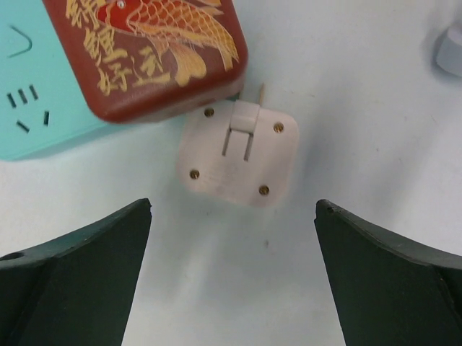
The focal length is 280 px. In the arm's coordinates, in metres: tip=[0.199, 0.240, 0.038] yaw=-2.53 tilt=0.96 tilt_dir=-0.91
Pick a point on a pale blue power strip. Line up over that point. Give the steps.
Pale blue power strip: at (45, 114)
Spot straight below the gripper: (235, 205)
Error right in the picture ≈ -0.098 m
Error up in the picture ≈ 0.050 m
Picture right, in the arm's axes = (cos(yaw), sin(yaw)) = (cos(-2.53), sin(-2.53)) = (-0.819, -0.574)
Picture up, in the arm's axes = (-sin(yaw), cos(yaw)) = (0.574, -0.819)
Move = error right × picture right + error up × picture up = -0.098 × (-0.819, -0.574) + 0.050 × (0.574, -0.819) = (0.109, 0.015) m
New position = tip + move = (0.199, 0.240) + (0.109, 0.015) = (0.308, 0.255) m
Length of the move = √(0.109² + 0.015²) = 0.110 m
Lined up before the move (within 0.02 m)? 0.110 ≥ 0.02, so no
